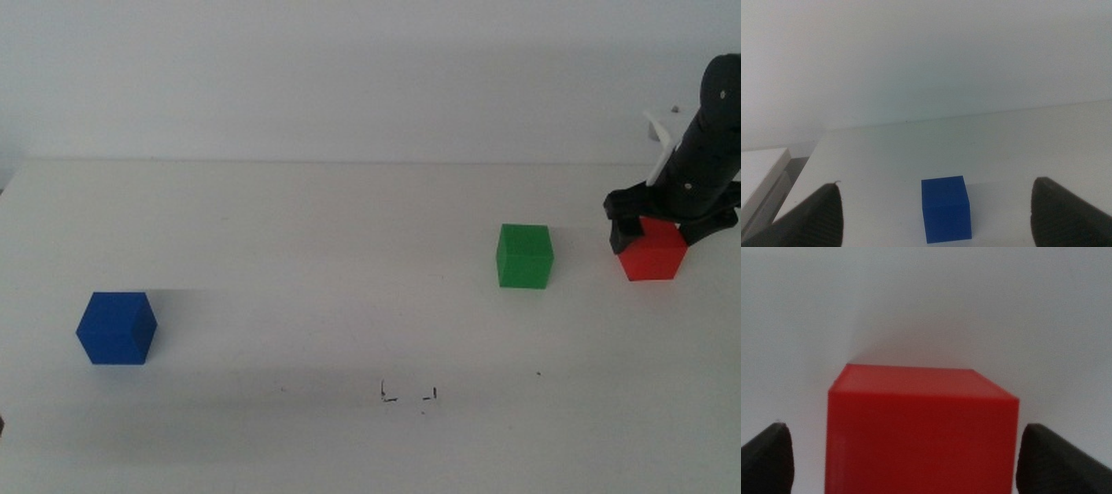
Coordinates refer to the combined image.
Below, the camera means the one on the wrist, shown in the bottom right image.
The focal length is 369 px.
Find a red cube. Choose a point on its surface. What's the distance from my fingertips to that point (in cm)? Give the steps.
Where the fingertips would meet: at (902, 456), depth ≈ 11.9 cm
Red cube: at (920, 433), depth ≈ 9.2 cm
Ahead = object depth − fingertip depth = 9.2 − 11.9 = -2.7 cm
Right of the fingertips ≈ 0.3 cm
Down from the fingertips ≈ -1.3 cm
Straight-line distance = √(ahead² + right² + down²) = √((-2.7)² + 0.3² + (-1.3)²) = 3.0 cm
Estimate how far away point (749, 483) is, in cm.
8.6
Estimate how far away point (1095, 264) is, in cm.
14.1
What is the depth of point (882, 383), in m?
0.11
